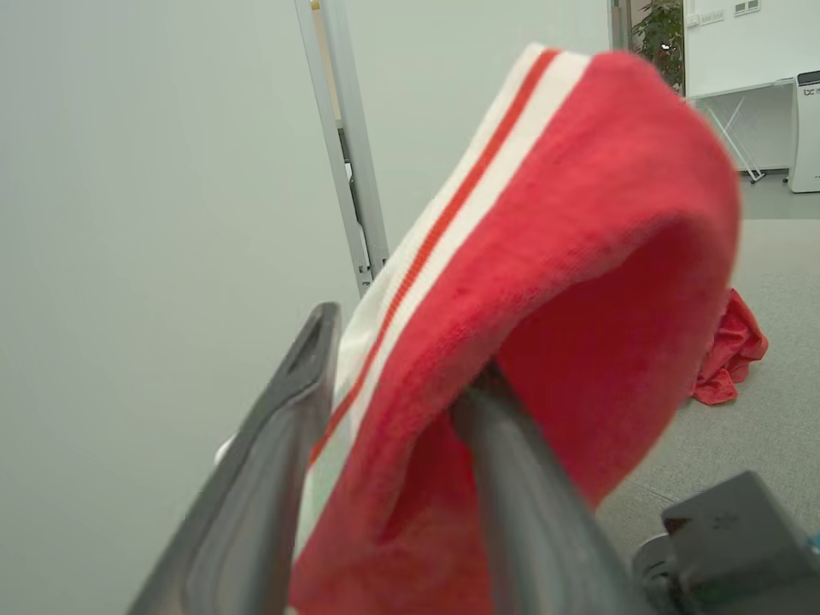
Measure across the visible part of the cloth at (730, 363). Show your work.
True size ≈ 11.0 cm
Edges: (715, 404), (751, 311)
Size in the image = √((751 − 715)² + (404 − 311)²) = 100 px
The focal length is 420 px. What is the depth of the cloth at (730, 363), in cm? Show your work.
Depth = focal length × true size / size in the image = 420 × 11.0 / 100 = 46.2 cm
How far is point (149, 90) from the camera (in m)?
0.511
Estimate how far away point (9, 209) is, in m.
0.443
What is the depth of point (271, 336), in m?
0.658
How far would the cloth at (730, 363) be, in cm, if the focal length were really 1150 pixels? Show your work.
Depth = focal length × true size / size in the image = 1150 × 11.0 / 100 = 126.5 cm
